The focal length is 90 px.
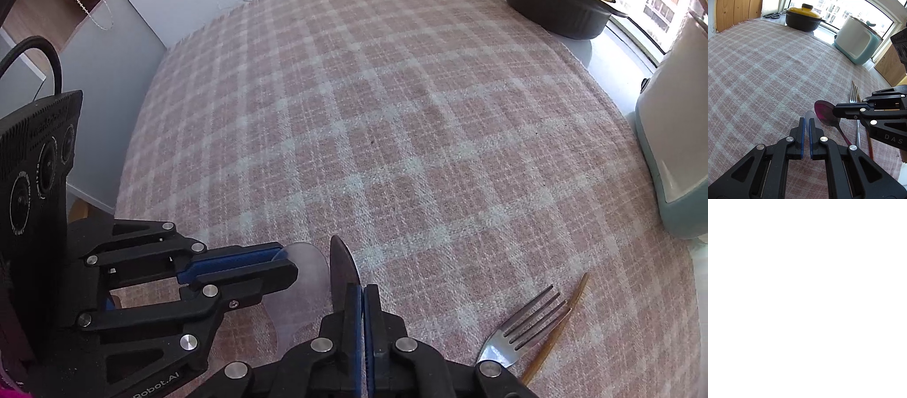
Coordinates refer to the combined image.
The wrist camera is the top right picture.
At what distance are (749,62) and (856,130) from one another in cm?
26.7

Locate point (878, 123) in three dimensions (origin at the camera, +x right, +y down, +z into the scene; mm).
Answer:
(68, 24, 70)

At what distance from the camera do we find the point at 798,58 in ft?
0.692

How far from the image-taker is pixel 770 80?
0.527ft

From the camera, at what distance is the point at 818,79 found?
0.652 feet

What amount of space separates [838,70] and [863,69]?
151 millimetres

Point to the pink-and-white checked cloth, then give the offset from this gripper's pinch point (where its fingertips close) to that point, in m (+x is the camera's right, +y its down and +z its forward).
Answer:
(757, 73), offset (-0.095, -0.080, 0.027)

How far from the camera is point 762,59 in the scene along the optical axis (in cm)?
17.8

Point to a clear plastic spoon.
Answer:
(809, 114)

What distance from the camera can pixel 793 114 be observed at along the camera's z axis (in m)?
0.146

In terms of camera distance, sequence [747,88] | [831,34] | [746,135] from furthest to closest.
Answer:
[831,34], [747,88], [746,135]

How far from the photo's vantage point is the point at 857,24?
19.9 cm

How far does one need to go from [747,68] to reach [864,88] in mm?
305

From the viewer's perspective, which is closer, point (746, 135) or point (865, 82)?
point (746, 135)

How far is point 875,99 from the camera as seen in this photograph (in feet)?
0.358

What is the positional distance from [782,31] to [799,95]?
0.879 feet

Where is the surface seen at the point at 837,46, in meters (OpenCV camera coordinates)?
(0.117, -0.199, 0.307)

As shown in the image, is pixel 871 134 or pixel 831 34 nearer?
pixel 871 134

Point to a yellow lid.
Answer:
(803, 11)

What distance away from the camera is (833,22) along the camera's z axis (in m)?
0.414

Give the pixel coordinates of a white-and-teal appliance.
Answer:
(857, 44)
